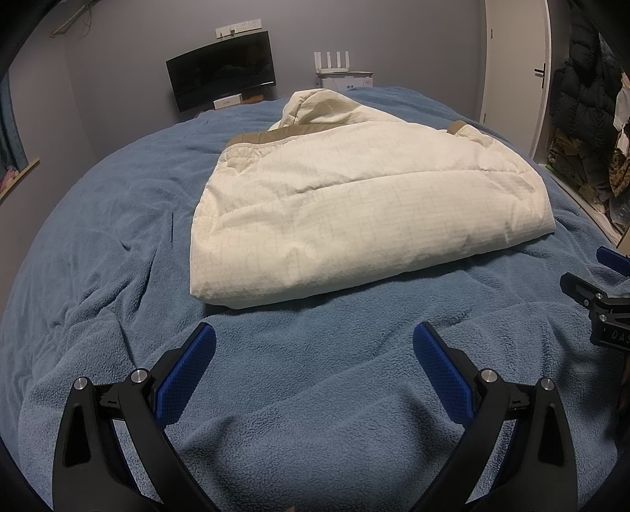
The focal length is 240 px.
Question: The blue fleece blanket located at (x=118, y=244) closer than 60 centimeters to the lens? Return a boolean.
Answer: True

Question: In this picture, how far from the camera is the spot at pixel (x=293, y=327) in cm? Answer in a sentence.
Answer: The spot at pixel (x=293, y=327) has a depth from the camera of 22.1 centimeters.

Question: From this vantage point, how far off is the cream padded jacket located at (x=354, y=205) in cm? Answer in a sentence.
Answer: The scene depth at the cream padded jacket located at (x=354, y=205) is 22.8 centimeters.

